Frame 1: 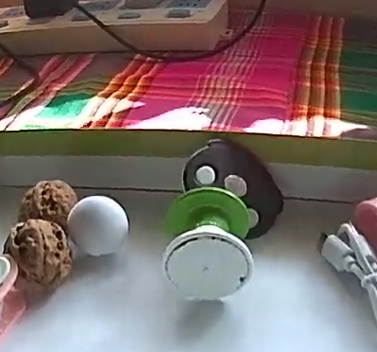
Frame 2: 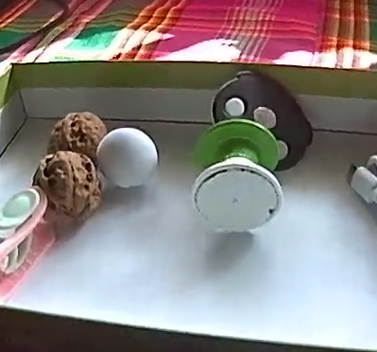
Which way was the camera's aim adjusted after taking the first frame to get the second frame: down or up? down
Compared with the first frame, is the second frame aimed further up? no
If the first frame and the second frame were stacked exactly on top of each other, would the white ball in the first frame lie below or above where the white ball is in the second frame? below
